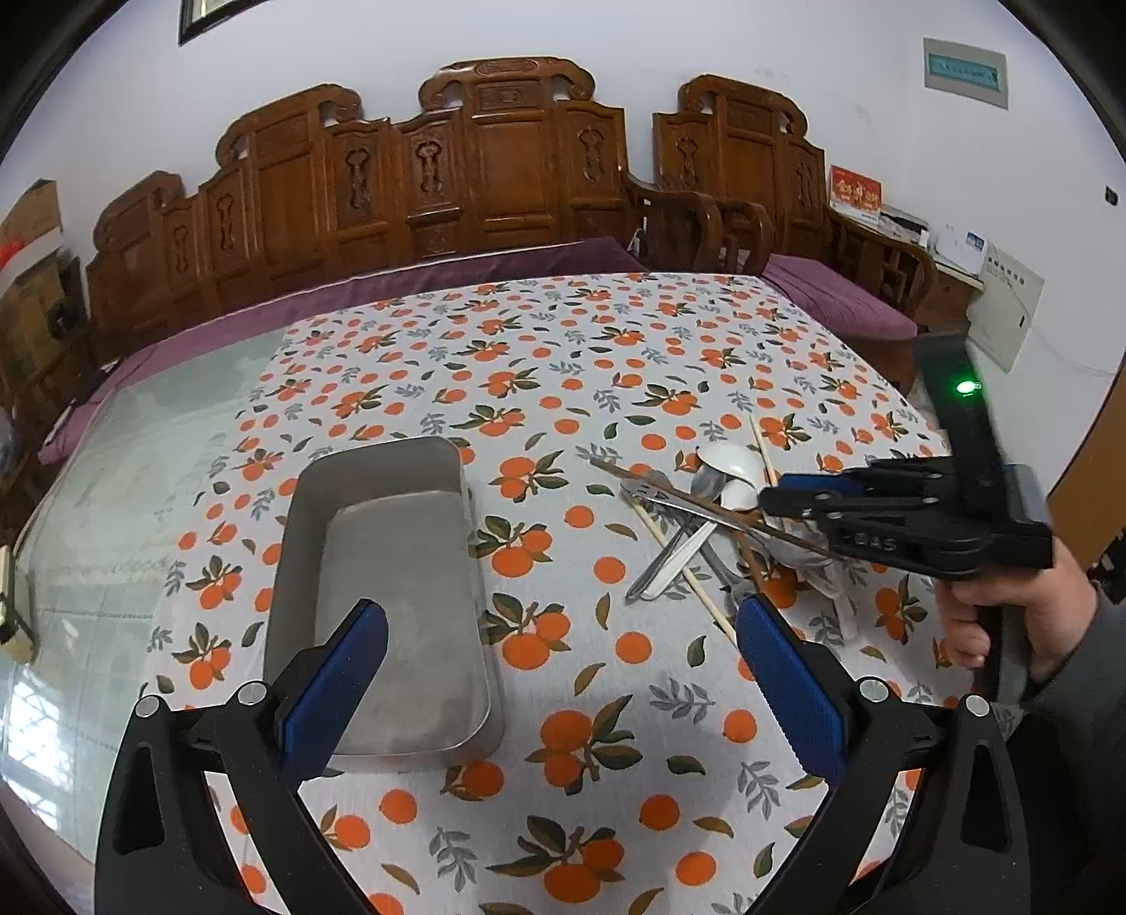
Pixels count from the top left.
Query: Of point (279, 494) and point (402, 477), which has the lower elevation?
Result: point (279, 494)
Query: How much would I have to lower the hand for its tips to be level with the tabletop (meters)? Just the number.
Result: 0.127
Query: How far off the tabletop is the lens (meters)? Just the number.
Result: 0.245
